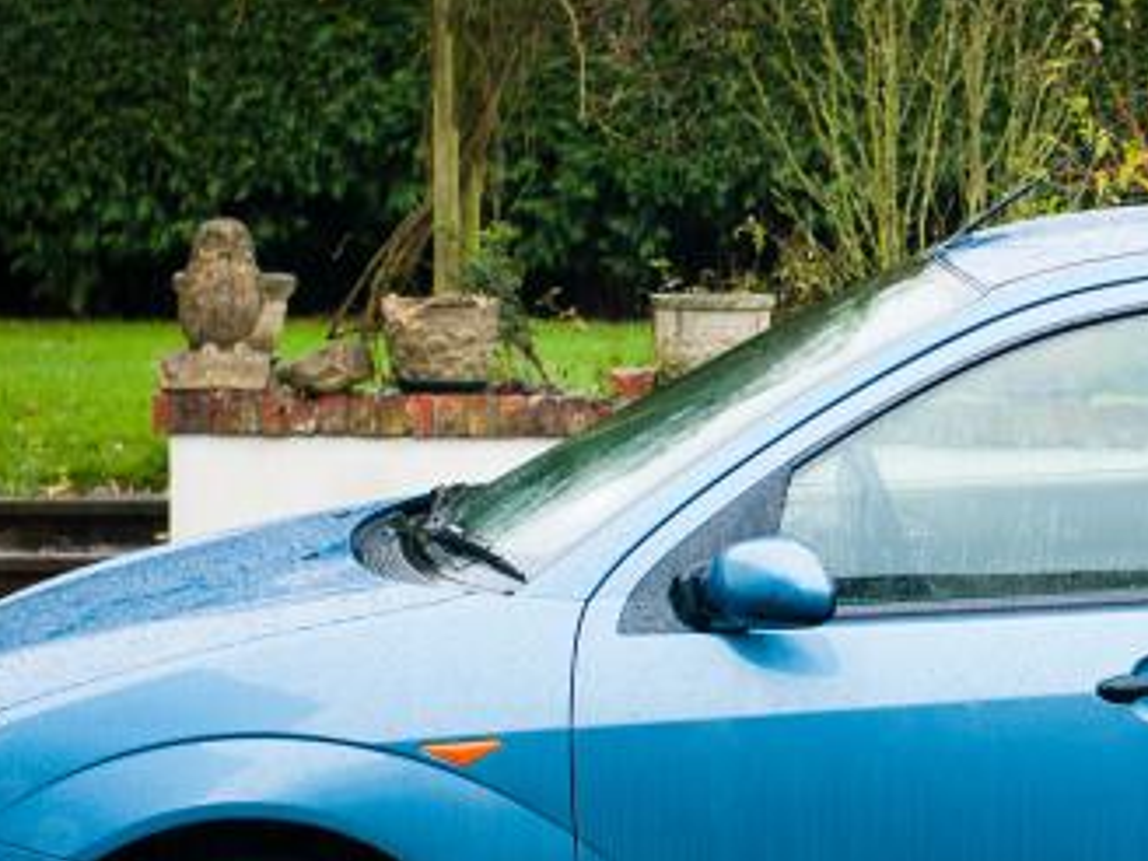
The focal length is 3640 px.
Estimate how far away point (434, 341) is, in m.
11.250
